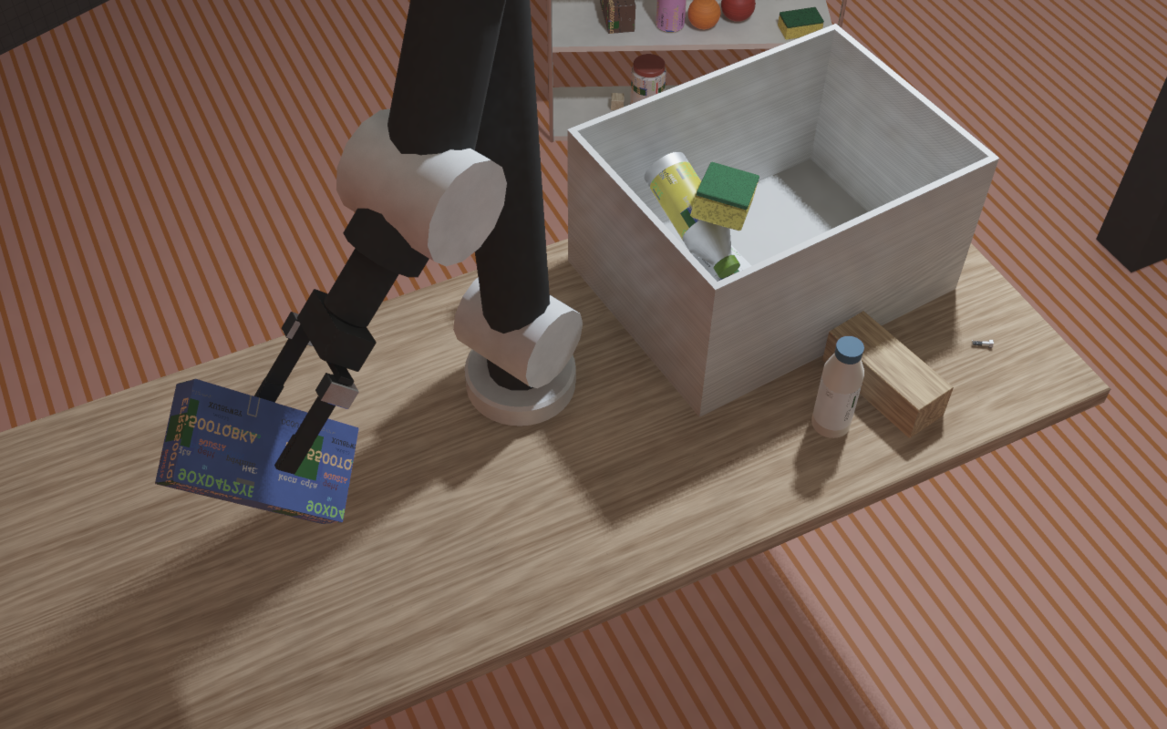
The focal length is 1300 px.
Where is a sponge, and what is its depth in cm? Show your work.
Pixel: (725, 196)
Edge pixels: (698, 188), (751, 203)
Size in the image = √((751 − 698)² + (203 − 188)²) = 55 px
Physical size ≈ 6.3 cm
Depth = focal length × physical size ÷ size in the image = 1300 × 6.3 ÷ 55 = 148.9 cm
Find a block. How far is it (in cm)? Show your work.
Pixel: (893, 376)
Edge pixels: (836, 327), (937, 418)
Size in the image = √((937 − 836)² + (418 − 327)²) = 136 px
Physical size ≈ 15.9 cm
Depth = focal length × physical size ÷ size in the image = 1300 × 15.9 ÷ 136 = 152.0 cm
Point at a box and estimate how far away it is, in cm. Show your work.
Pixel: (246, 452)
Edge pixels: (167, 429), (350, 473)
Size in the image = √((350 − 167)² + (473 − 429)²) = 188 px
Physical size ≈ 17.9 cm
Depth = focal length × physical size ÷ size in the image = 1300 × 17.9 ÷ 188 = 123.8 cm
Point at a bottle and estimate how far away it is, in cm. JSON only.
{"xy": [839, 389], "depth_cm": 144.6}
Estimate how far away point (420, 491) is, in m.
1.462
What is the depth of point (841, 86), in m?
1.689
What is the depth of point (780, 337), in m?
1.508
